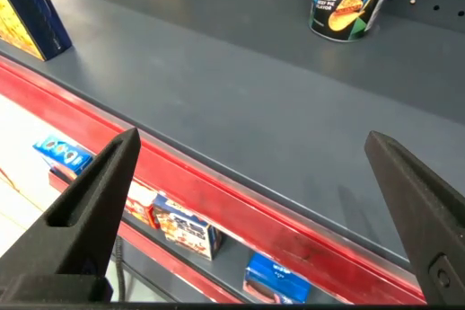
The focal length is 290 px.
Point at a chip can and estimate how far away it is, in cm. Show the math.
Position in the image: (346, 5)
Opposite edges: (311, 13), (377, 13)
Apparent size = 377 − 311 = 66 px
Physical size ≈ 6.7 cm
Depth = focal length × physical size ÷ apparent size = 290 × 6.7 ÷ 66 = 29.4 cm
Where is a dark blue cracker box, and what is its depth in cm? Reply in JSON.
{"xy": [272, 283], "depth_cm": 40.7}
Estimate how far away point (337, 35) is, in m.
0.31
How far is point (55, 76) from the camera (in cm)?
27.8
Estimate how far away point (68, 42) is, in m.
0.30
